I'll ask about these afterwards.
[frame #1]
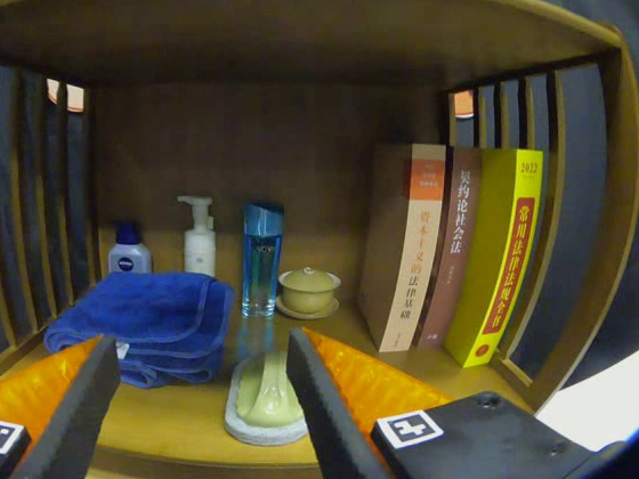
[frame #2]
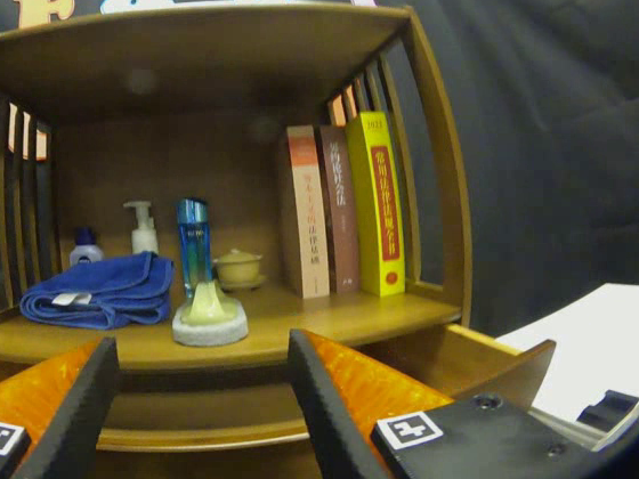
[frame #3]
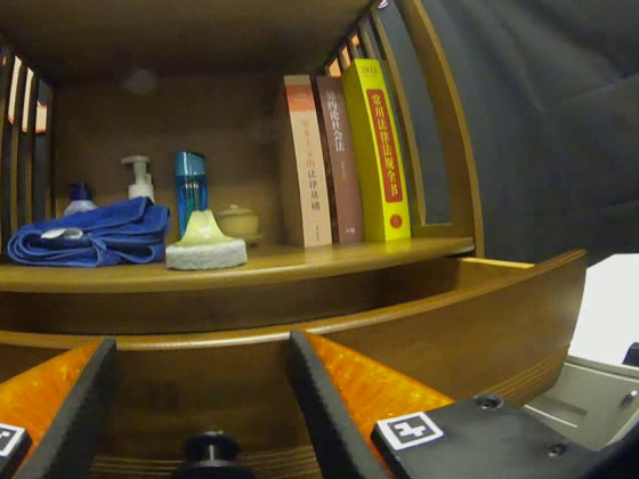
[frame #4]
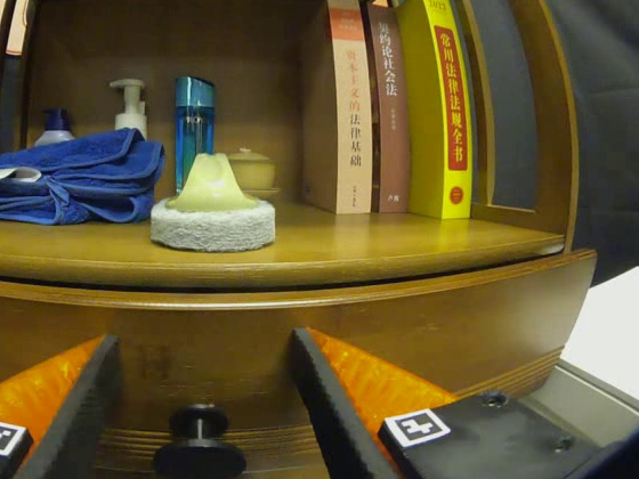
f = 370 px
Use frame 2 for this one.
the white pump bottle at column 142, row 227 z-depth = 59.3 centimetres
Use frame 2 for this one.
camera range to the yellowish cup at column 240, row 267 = 59.7 centimetres
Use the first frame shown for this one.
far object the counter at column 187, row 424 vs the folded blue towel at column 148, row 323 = The folded blue towel
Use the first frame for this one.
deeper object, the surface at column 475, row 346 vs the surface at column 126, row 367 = The surface at column 475, row 346
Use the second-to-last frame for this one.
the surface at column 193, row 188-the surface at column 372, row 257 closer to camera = The surface at column 372, row 257
